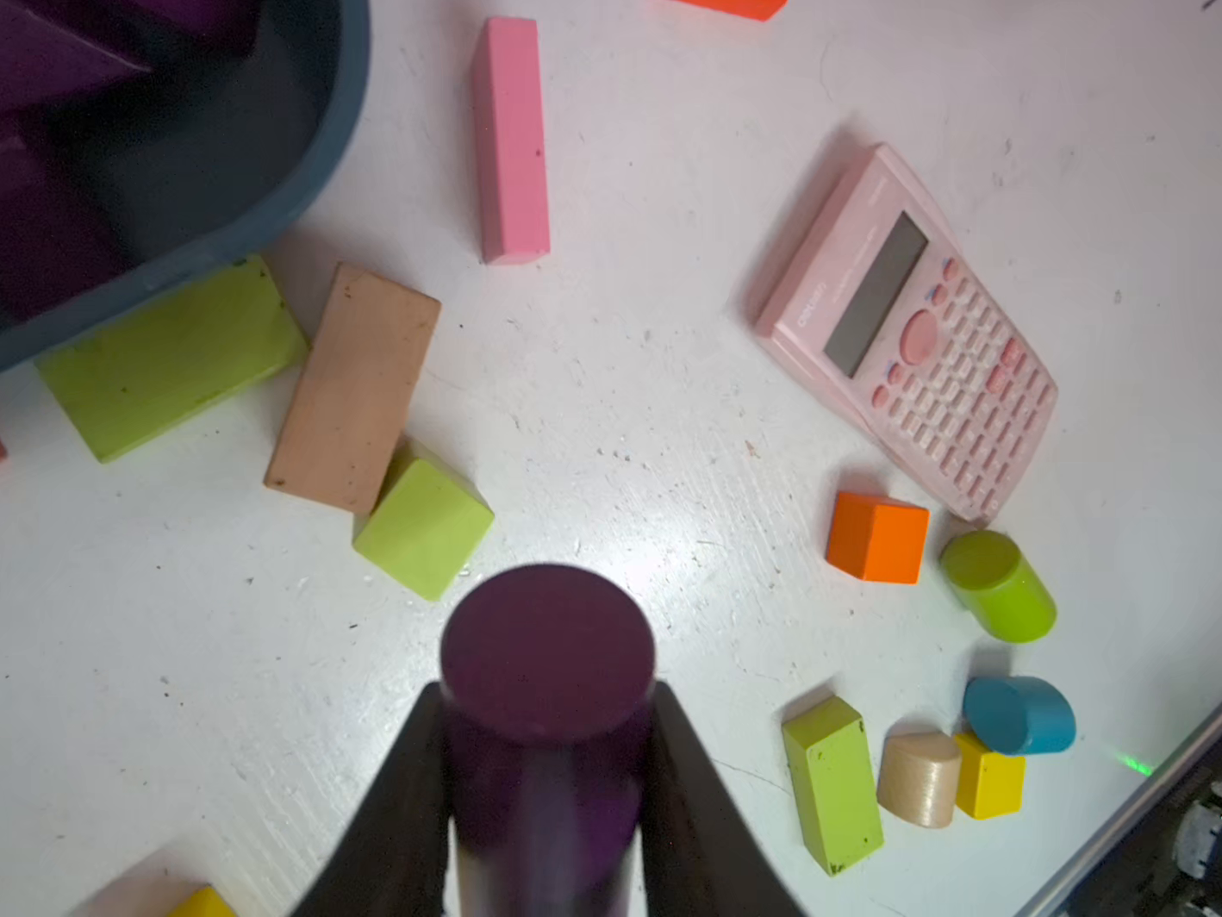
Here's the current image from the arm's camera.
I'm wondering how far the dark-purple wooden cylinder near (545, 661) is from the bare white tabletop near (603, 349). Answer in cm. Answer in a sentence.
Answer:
It's about 14.0 cm.
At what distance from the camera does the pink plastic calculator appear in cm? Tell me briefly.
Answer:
Roughly 22.1 cm from the viewpoint.
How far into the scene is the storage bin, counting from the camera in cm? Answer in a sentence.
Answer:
It's about 11.2 cm away.
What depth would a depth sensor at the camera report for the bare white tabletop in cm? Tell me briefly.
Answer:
Depth: 20.2 cm.
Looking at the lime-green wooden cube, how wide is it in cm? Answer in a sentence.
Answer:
I'd estimate 3.1 cm.
